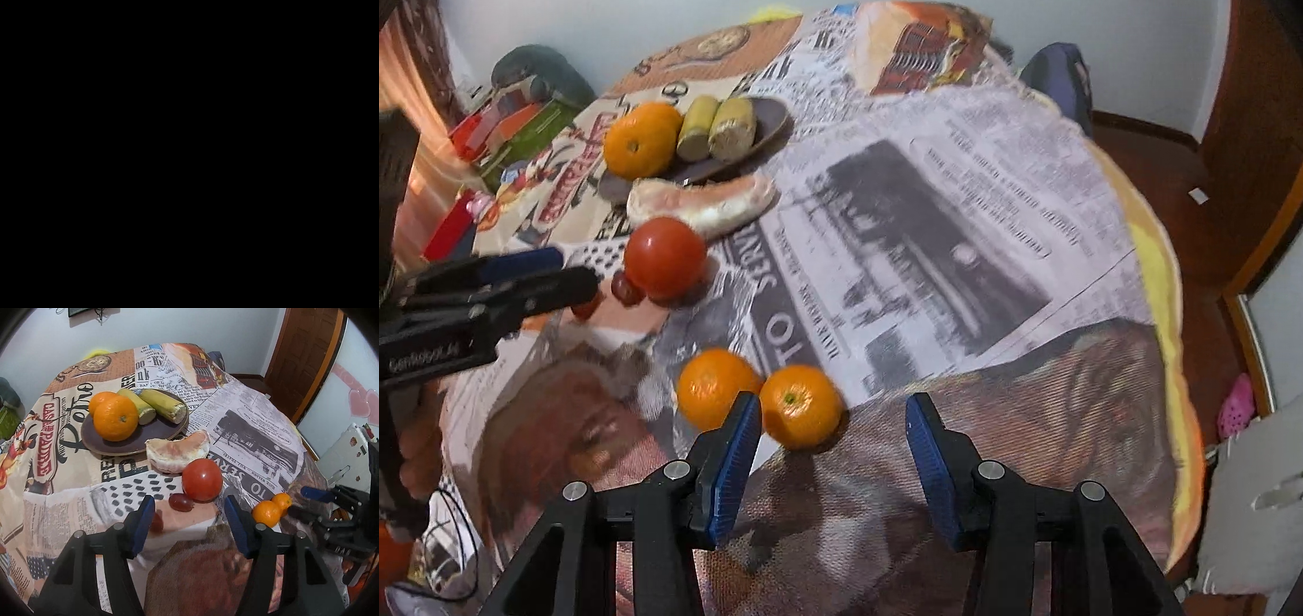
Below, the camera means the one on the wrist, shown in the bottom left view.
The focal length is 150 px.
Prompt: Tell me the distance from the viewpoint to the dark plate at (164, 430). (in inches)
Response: 8.9in.

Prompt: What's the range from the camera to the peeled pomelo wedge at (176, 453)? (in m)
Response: 0.178m.

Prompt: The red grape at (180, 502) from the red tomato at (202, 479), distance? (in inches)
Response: 1.3in.

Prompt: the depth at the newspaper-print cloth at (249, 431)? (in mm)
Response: 253mm.

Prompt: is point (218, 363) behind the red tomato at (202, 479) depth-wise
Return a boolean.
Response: True

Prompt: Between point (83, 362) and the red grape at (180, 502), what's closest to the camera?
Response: The red grape at (180, 502).

